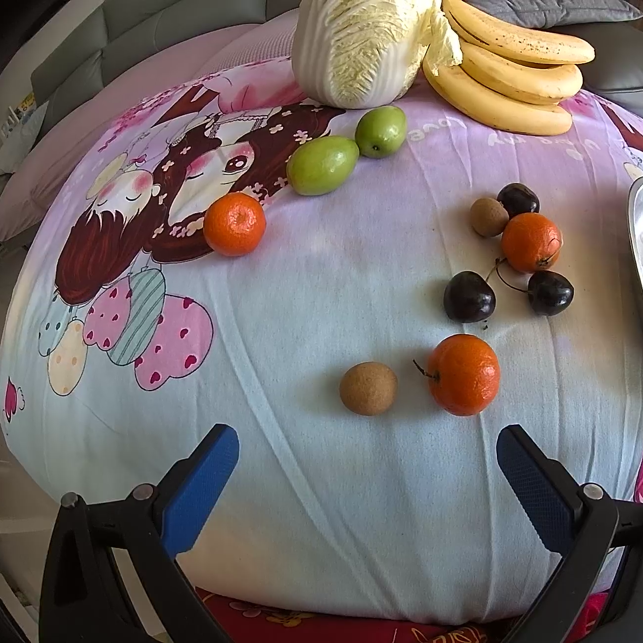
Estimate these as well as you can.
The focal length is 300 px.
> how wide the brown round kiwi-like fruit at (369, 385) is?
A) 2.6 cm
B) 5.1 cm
A
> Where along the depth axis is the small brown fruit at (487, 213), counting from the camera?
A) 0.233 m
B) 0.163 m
B
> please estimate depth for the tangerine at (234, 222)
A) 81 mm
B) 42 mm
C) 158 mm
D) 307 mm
C
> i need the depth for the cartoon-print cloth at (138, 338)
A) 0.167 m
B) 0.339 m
A
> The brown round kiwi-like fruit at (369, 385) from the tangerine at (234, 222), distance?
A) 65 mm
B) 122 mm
B
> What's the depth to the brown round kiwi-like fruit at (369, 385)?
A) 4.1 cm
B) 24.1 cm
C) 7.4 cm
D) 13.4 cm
D
